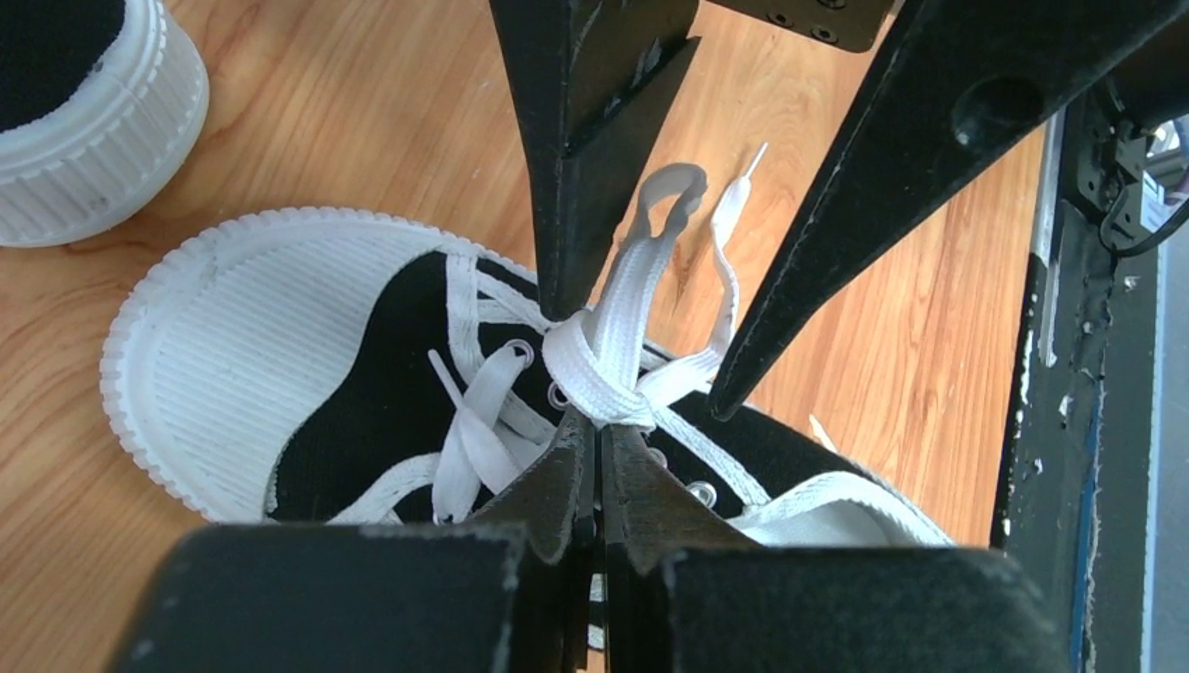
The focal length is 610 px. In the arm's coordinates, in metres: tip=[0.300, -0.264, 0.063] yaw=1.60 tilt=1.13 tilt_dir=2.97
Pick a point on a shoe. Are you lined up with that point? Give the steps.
Shoe: pixel (101, 63)
Going straight down, the gripper lands at: (533, 425)
Offset right in the image ≈ -0.110 m
Offset up in the image ≈ 0.066 m
Image right, in the arm's axes = (cos(yaw), sin(yaw)) = (cos(1.60), sin(1.60)) = (-0.029, 1.000)
Image up, in the arm's axes = (-sin(yaw), cos(yaw)) = (-1.000, -0.029)
Move = offset right × image right + offset up × image up = -0.110 × (-0.029, 1.000) + 0.066 × (-1.000, -0.029) = (-0.063, -0.112) m
New position = tip + move = (0.300, -0.264) + (-0.063, -0.112) = (0.237, -0.376) m
Length of the move = √((-0.063)² + (-0.112)²) = 0.129 m
Lined up (within 0.02 m)? 0.129 ≥ 0.02, so no
